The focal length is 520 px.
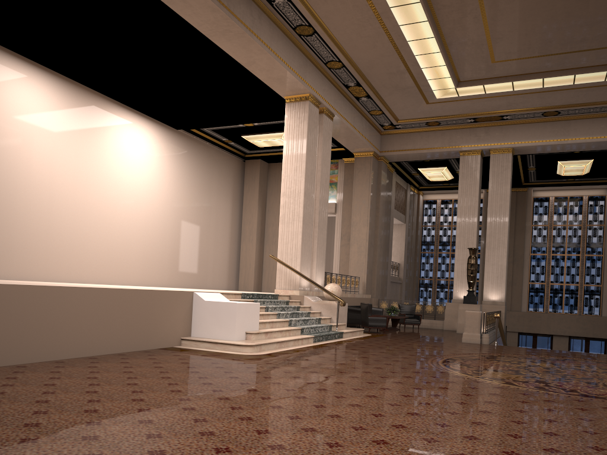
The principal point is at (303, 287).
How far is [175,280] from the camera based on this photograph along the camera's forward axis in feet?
59.2

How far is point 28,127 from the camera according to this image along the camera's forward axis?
41.7 ft

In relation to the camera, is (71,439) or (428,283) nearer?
(71,439)

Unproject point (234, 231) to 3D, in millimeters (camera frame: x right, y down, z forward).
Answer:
(-2819, -2266, 21320)

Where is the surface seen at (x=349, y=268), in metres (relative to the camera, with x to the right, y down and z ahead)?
(1.71, -0.70, 19.43)

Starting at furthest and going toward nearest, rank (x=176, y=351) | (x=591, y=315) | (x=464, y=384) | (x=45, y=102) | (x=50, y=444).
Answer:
(x=591, y=315)
(x=45, y=102)
(x=176, y=351)
(x=464, y=384)
(x=50, y=444)

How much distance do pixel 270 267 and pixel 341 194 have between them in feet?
13.8

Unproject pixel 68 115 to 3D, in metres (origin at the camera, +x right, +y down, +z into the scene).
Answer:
(-6.19, -4.53, 13.76)

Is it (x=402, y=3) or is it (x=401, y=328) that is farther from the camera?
(x=401, y=328)

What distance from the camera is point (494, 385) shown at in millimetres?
6656

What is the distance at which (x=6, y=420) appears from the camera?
3828mm

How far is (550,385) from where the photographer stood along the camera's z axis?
691cm

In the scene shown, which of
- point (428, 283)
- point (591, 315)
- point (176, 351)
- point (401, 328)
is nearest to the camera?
point (176, 351)

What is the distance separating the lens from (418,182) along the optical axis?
2452 centimetres

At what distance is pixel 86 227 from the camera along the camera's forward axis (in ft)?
47.4

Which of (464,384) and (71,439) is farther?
(464,384)

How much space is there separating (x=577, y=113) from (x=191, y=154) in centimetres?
1290

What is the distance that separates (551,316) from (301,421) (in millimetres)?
21620

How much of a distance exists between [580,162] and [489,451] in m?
18.9

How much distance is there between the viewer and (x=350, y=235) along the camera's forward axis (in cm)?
2021

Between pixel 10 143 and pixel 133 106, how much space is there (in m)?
4.32

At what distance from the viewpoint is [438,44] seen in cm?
1281

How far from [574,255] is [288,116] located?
1597cm
